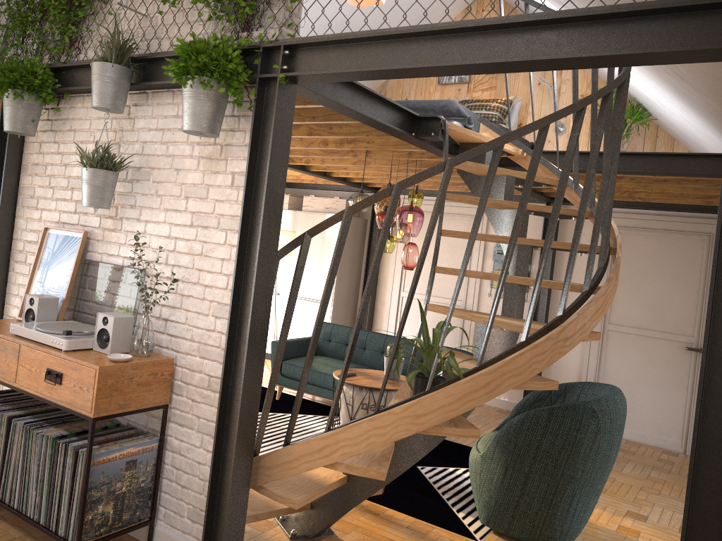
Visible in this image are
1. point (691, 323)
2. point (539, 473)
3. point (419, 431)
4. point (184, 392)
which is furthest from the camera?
point (691, 323)

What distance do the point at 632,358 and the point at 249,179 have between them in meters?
5.02

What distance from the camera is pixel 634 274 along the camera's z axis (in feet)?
21.1

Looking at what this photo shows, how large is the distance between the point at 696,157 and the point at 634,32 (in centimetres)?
245

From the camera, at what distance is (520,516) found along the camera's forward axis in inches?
142

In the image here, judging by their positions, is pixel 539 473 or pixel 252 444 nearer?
pixel 252 444

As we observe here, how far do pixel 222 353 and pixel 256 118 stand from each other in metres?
1.13

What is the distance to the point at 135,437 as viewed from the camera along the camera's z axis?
122 inches

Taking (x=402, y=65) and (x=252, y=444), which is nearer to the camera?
(x=402, y=65)

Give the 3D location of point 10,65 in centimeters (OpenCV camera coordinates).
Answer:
(-205, -104, 365)

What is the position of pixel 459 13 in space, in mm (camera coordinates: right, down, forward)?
(1206, -2825, 7657)

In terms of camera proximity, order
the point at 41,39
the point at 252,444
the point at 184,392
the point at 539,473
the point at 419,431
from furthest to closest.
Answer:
the point at 41,39 > the point at 539,473 > the point at 184,392 > the point at 252,444 > the point at 419,431

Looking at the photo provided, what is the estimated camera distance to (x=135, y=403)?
2.97 metres

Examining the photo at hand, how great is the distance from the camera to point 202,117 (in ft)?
9.37

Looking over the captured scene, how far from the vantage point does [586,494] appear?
3.56m

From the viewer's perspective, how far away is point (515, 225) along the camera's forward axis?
9.40 ft

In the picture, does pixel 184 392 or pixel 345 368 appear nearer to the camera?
pixel 345 368

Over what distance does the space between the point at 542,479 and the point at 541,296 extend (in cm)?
353

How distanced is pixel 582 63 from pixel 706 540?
156 centimetres

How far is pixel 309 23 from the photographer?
660 cm

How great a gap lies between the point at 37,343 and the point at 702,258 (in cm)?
580

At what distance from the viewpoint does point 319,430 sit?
17.9ft

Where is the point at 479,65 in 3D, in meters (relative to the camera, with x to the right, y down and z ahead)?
(0.44, -0.66, 2.31)
